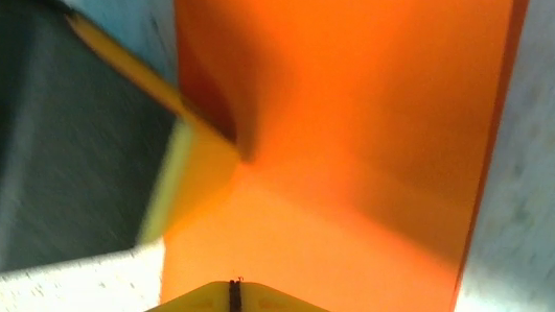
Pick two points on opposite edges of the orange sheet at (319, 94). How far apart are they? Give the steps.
Actual size ≈ 10.0 cm
Opposite edges: (179, 60), (492, 136)
Apparent size = √((492 − 179)² + (136 − 60)²) = 322 px
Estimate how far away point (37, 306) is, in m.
0.223
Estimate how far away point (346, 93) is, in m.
0.117
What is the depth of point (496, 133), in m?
0.098
